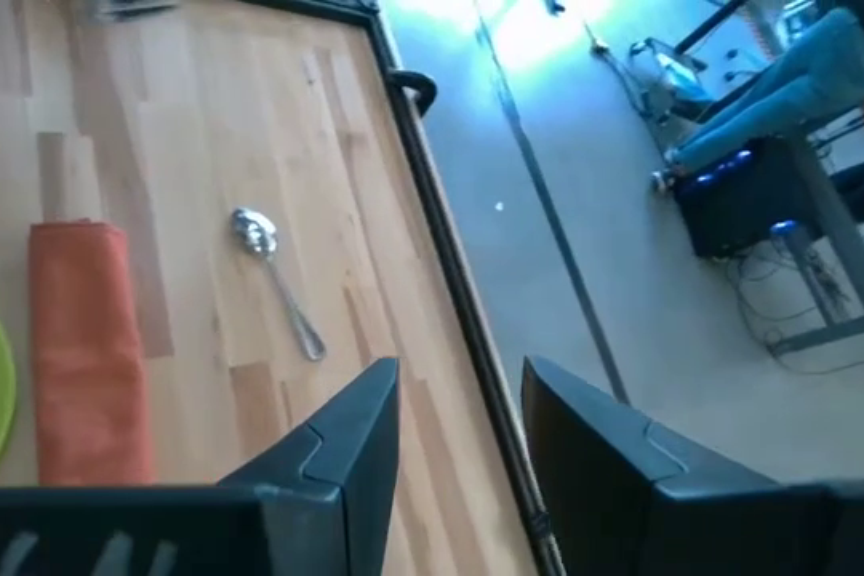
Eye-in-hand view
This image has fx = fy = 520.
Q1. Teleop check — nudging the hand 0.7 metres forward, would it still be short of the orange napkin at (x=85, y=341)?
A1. no

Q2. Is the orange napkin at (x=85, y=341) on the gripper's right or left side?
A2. left

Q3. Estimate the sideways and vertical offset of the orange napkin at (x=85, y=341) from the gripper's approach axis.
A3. 0.278 metres to the left, 0.131 metres down

